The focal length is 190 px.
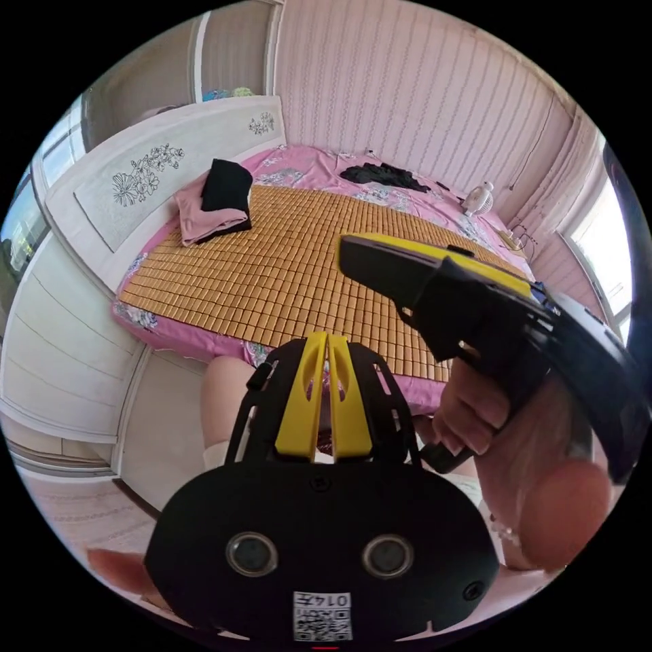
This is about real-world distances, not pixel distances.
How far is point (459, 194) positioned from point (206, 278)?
269.7 cm

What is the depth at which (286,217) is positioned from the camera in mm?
901

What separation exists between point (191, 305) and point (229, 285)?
16.9 cm

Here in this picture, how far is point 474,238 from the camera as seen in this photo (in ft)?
3.718

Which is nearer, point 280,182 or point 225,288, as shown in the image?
point 225,288

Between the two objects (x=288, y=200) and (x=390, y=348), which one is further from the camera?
(x=288, y=200)

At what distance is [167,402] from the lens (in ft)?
3.369

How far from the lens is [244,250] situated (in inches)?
30.06

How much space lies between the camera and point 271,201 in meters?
0.977

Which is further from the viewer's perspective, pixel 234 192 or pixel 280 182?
pixel 280 182

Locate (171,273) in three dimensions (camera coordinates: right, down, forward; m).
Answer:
(-0.709, -0.269, 0.672)

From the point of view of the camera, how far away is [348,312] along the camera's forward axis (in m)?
0.674

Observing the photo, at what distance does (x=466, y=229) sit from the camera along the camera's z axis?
1174 millimetres

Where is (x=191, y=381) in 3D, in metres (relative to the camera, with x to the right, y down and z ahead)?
(-0.953, 0.341, 1.120)

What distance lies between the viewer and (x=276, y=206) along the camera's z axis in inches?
37.28

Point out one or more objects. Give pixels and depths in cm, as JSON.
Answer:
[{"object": "crumpled black garment", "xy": [384, 175], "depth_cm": 129.8}, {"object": "bamboo mat", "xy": [272, 272], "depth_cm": 71.8}]

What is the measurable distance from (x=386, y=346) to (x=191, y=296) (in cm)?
76.2

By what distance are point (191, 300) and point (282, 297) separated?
1.216 feet
